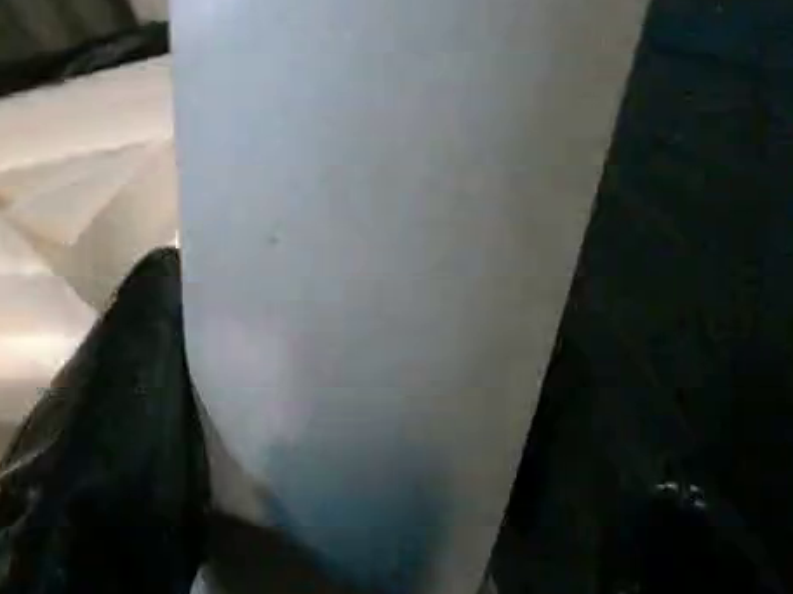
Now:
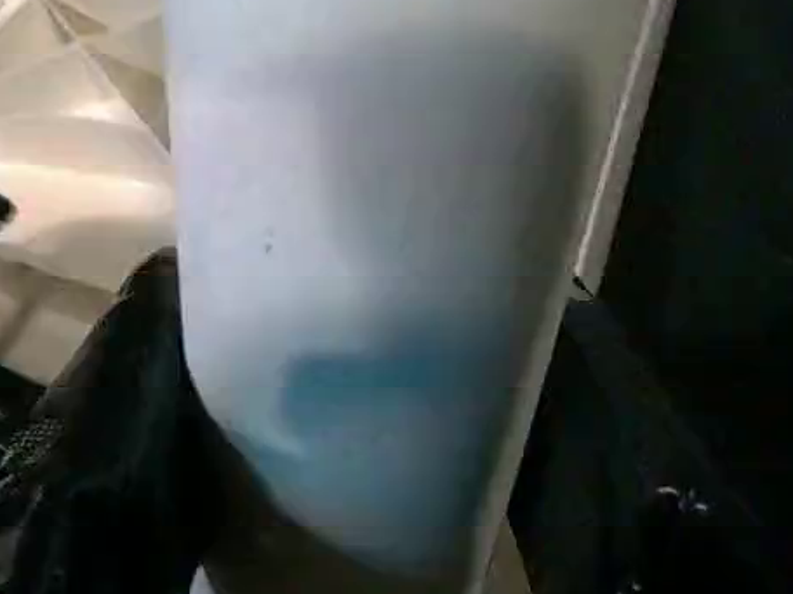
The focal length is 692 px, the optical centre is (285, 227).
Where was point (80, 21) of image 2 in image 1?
out of view
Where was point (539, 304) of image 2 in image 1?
on the gripper
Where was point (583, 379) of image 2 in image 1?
on the gripper
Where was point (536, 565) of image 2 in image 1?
on the gripper
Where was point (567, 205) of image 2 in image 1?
on the gripper
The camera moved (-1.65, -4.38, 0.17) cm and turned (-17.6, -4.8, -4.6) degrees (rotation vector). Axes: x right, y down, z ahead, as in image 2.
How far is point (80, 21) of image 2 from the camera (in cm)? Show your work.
Same point in image 1: out of view, so can't triangulate
Estimated depth ≈ 55.2 cm
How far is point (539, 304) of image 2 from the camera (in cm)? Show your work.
Same point in image 1: it moves with the camera, so can't triangulate
Estimated depth ≈ 6.0 cm
